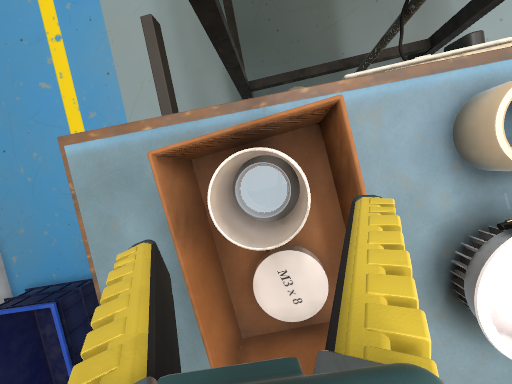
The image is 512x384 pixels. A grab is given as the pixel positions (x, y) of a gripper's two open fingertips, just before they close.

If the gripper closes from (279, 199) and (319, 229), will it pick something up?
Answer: Yes

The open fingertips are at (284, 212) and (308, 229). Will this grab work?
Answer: Yes

